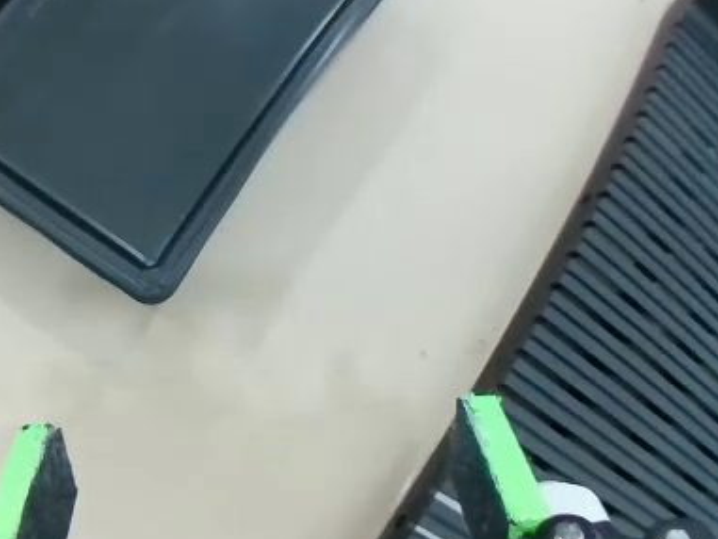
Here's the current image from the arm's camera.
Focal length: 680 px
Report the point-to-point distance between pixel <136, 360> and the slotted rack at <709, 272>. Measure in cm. 25.9 cm
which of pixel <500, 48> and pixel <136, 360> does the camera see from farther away pixel <500, 48>
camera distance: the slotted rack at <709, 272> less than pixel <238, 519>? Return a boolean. false
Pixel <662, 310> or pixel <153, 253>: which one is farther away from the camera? pixel <662, 310>
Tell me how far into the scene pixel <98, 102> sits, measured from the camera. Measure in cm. 24.4 cm
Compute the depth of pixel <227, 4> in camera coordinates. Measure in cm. 26.3 cm
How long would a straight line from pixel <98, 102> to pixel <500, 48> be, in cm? 17.9 cm
